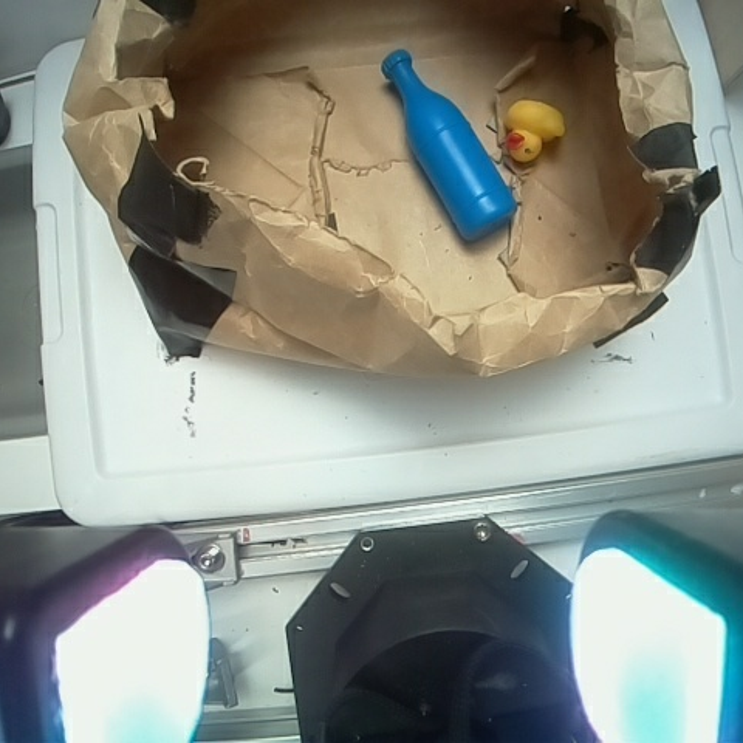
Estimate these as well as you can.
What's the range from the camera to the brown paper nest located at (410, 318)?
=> 18.3 cm
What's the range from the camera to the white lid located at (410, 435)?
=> 28.5 cm
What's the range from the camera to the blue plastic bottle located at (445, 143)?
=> 27.1 cm
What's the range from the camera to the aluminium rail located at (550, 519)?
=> 28.1 cm
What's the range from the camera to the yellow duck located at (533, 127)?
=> 27.4 cm
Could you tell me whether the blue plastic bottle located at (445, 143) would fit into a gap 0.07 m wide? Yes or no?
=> yes
